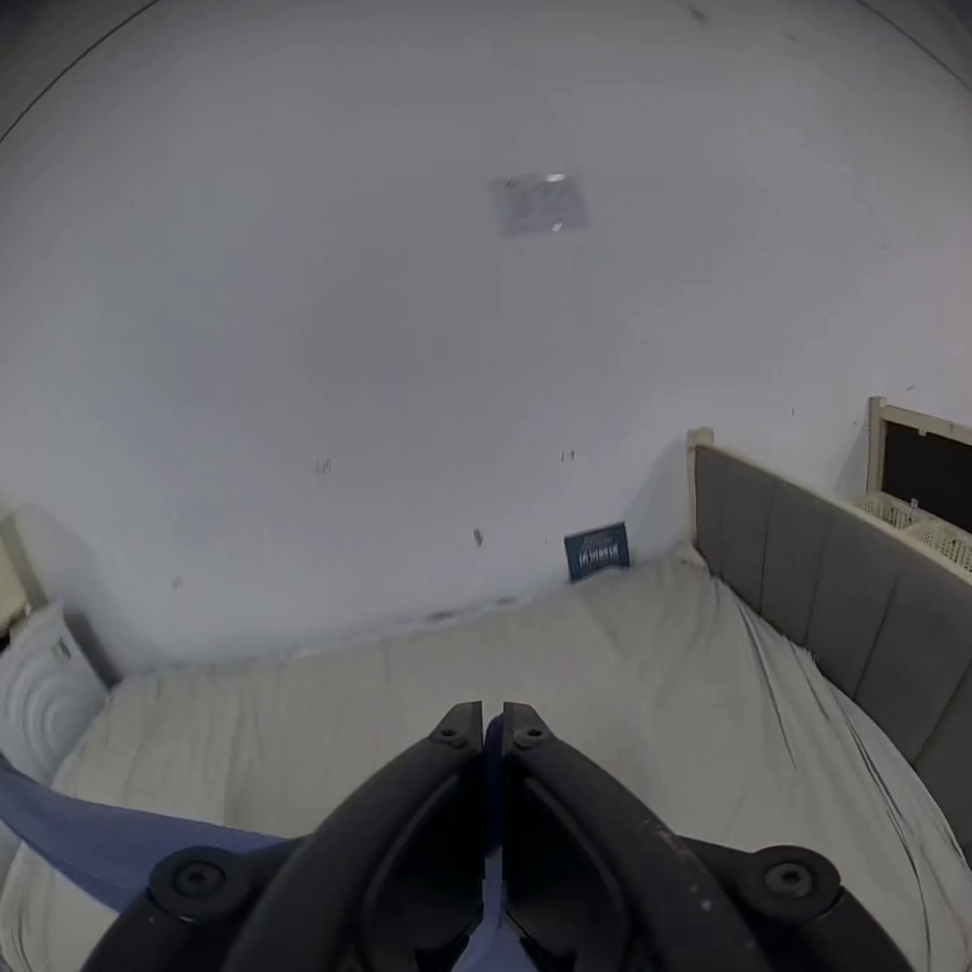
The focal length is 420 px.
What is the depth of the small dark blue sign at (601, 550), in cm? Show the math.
Physical size ≈ 17.6 cm
Endpoints: (568, 559), (628, 543)
Apparent size = √((628 − 568)² + (559 − 543)²) = 62 px
Distance from the camera = focal length × physical size / apparent size = 420 × 17.6 / 62 = 119.2 cm
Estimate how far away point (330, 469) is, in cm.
98.0
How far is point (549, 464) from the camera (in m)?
1.029
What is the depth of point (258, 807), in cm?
56.2
